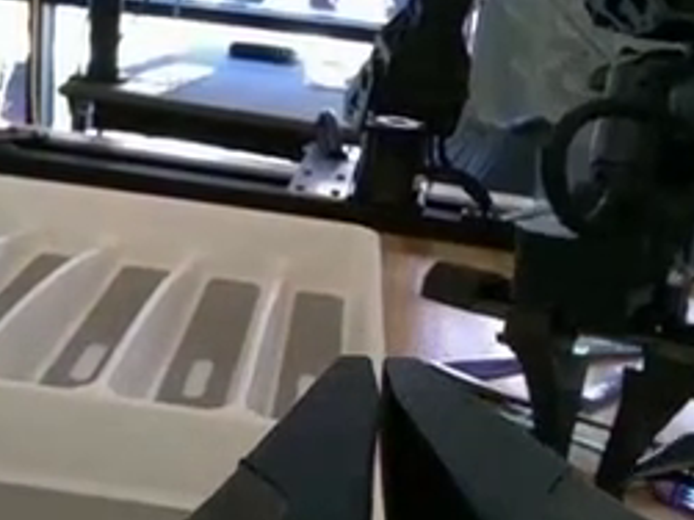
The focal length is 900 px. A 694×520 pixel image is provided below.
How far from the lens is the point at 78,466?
1.248ft

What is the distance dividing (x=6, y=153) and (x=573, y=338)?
0.59m

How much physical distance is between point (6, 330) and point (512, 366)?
30.7 cm

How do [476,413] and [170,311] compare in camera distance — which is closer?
[476,413]

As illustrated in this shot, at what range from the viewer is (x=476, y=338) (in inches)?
23.99

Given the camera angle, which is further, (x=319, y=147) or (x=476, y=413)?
(x=319, y=147)

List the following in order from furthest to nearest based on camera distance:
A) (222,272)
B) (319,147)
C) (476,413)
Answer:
(319,147), (222,272), (476,413)

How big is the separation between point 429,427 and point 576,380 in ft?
1.20

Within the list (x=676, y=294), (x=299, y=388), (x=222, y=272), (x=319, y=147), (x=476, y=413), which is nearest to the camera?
(x=476, y=413)

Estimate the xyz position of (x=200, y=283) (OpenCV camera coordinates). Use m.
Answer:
(-0.105, 0.017, 0.631)

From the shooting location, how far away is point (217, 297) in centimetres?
61.7

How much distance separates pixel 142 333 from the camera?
1.681 feet

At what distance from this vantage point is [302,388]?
19.78 inches

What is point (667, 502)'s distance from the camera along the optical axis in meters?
0.44

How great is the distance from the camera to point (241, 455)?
37.6cm

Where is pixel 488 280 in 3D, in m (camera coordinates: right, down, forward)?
(0.068, 0.010, 0.443)

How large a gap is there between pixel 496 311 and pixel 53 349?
0.832ft

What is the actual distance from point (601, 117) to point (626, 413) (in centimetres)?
13.2

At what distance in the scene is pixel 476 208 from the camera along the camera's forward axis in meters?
0.81

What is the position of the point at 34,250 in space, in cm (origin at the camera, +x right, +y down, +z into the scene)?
(-22.8, -0.7, 63.7)

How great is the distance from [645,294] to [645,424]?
2.40 inches

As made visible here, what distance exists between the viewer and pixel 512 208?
0.84 m

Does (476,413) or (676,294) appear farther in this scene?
(676,294)
